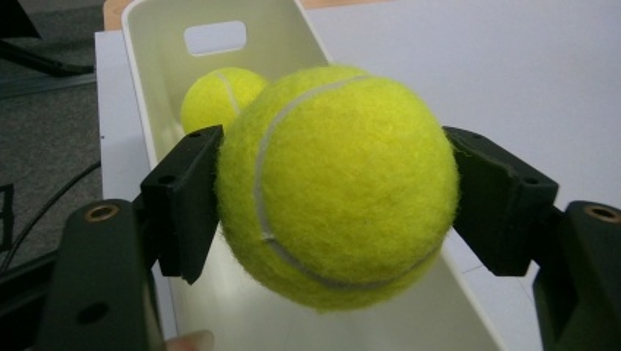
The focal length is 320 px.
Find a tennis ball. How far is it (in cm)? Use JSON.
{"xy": [337, 180], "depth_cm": 5.8}
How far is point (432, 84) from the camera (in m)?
0.307
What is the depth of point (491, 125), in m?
0.287
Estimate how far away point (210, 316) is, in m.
0.185
